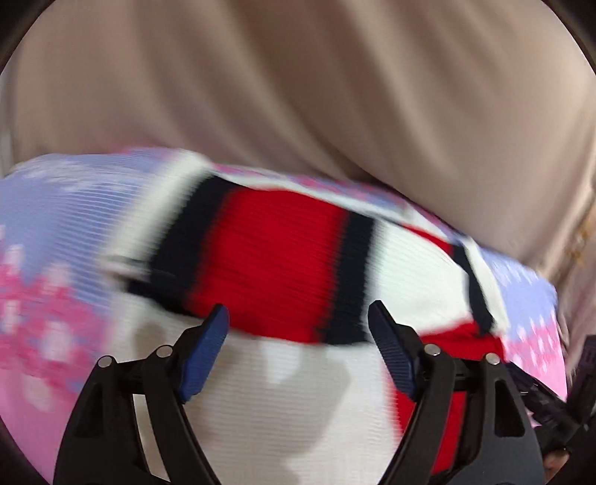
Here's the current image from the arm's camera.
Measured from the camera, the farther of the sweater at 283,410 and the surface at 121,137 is the surface at 121,137.
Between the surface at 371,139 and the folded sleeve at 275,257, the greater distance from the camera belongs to the surface at 371,139.
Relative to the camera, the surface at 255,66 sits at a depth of 0.23 m.
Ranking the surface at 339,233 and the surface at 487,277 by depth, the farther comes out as the surface at 487,277.
